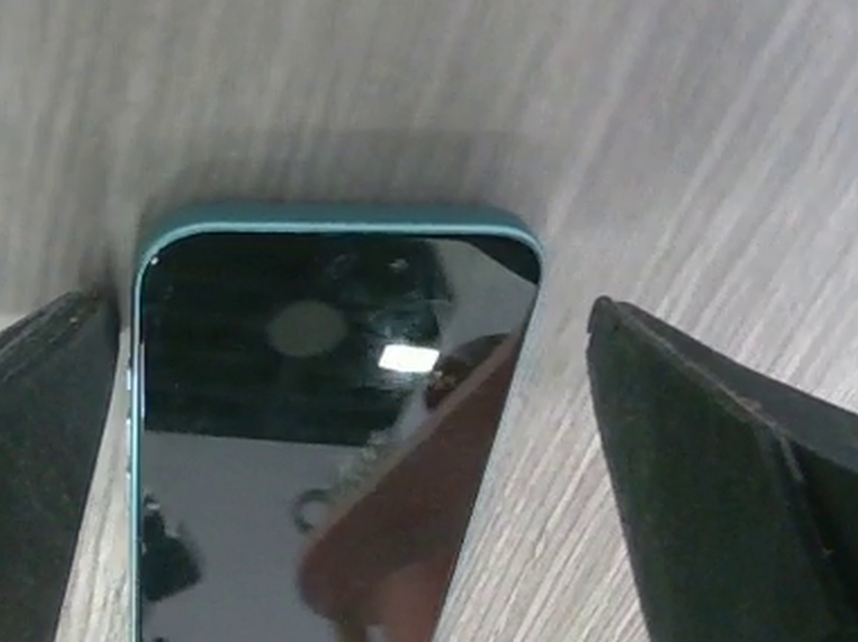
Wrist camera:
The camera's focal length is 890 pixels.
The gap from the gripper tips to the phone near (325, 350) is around 1.0 cm.
